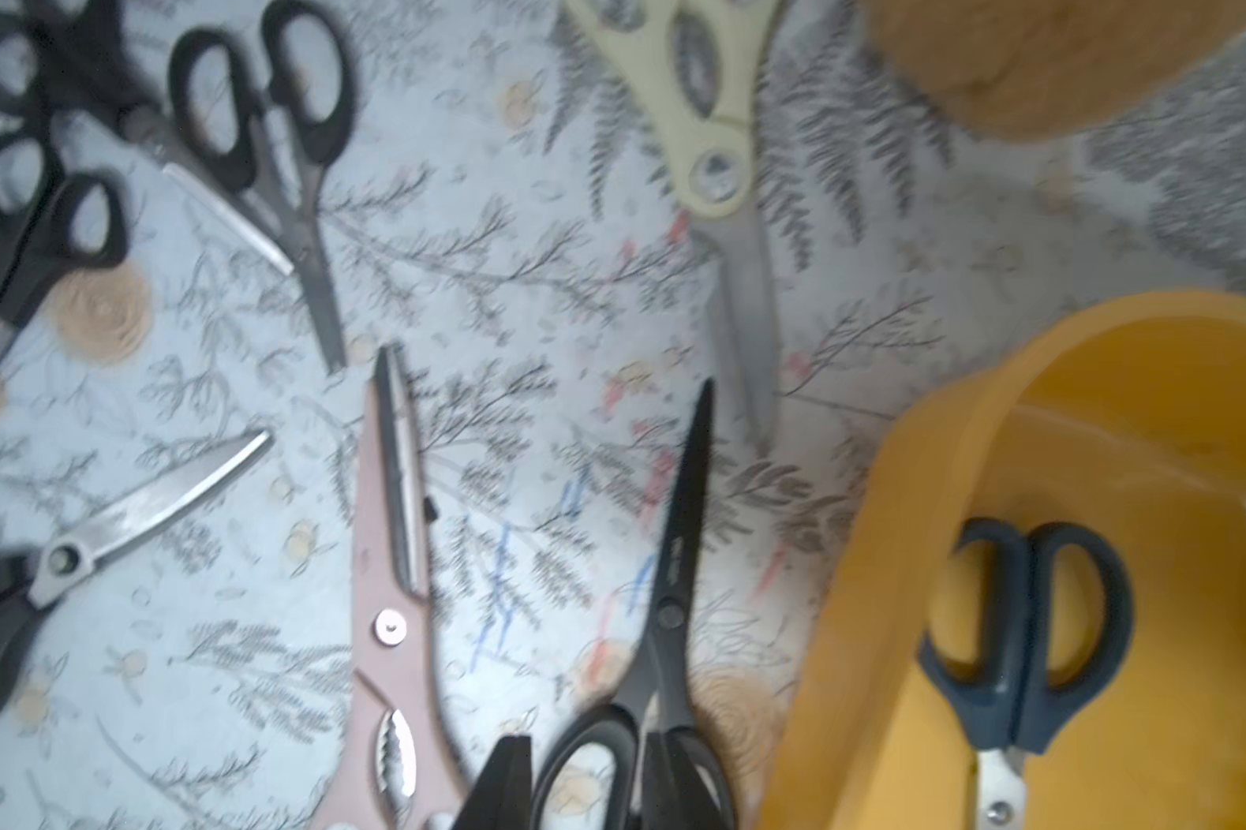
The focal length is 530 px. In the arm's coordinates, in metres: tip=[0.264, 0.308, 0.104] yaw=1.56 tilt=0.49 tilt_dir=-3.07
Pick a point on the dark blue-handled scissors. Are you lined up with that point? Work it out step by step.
Dark blue-handled scissors: pixel (1012, 708)
Where the gripper would land: (600, 621)
Offset right in the picture ≈ 0.130 m
Offset up in the picture ≈ -0.020 m
Picture right, in the arm's axes = (cos(yaw), sin(yaw)) = (cos(1.56), sin(1.56)) = (0.011, 1.000)
Picture up, in the arm's axes = (-sin(yaw), cos(yaw)) = (-1.000, 0.011)
Move = offset right × picture right + offset up × picture up = 0.130 × (0.011, 1.000) + (-0.020) × (-1.000, 0.011) = (0.021, 0.130) m
Target = tip + move = (0.264, 0.308) + (0.021, 0.130) = (0.285, 0.438) m
Distance to move = √(0.021² + 0.130²) = 0.132 m
Lined up (within 0.02 m)? 0.132 ≥ 0.02, so no
